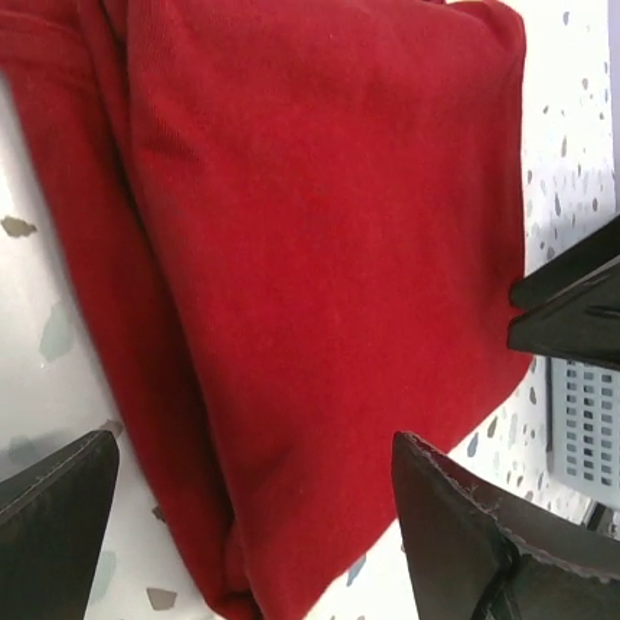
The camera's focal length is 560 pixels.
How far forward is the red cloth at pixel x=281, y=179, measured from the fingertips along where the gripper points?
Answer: about 6.7 cm
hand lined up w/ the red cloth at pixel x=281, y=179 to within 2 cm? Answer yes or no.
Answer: no
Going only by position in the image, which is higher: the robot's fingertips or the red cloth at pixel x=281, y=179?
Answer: the red cloth at pixel x=281, y=179
